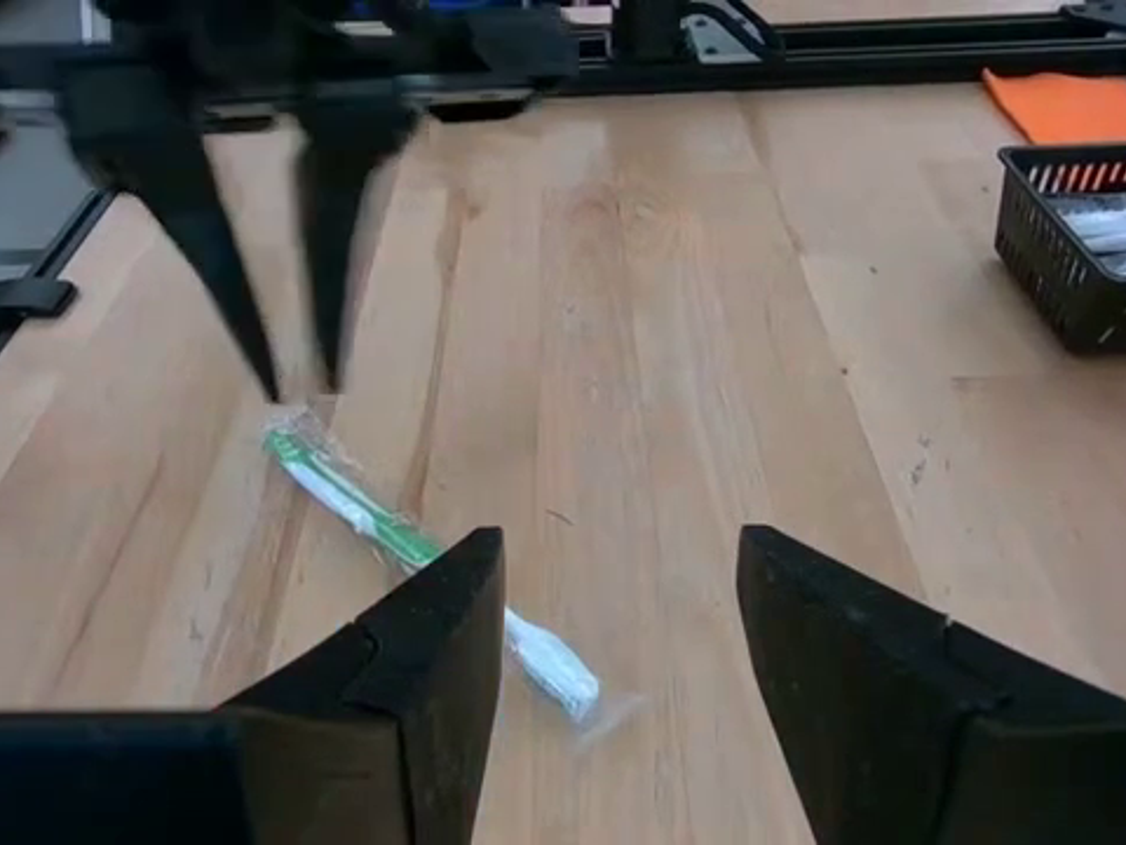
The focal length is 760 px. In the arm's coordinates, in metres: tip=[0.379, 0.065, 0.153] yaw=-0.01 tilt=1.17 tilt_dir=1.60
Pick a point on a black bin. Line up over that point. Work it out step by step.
Black bin: at (1108, 313)
Going straight down, the gripper lands: below the image
Error right in the image ≈ 0.227 m
Error up in the image ≈ 0.208 m
Image right, in the arm's axes = (cos(yaw), sin(yaw)) = (cos(-0.01), sin(-0.01)) = (1.000, -0.010)
Image up, in the arm's axes = (-sin(yaw), cos(yaw)) = (0.010, 1.000)
Move = error right · image right + error up · image up = 0.227 · (1.000, -0.010) + 0.208 · (0.010, 1.000) = (0.229, 0.206) m
New position = tip + move = (0.379, 0.065) + (0.229, 0.206) = (0.608, 0.271) m
Length of the move = √(0.229² + 0.206²) = 0.308 m
Lined up to begin with (within 0.02 m)? 0.308 ≥ 0.02, so no
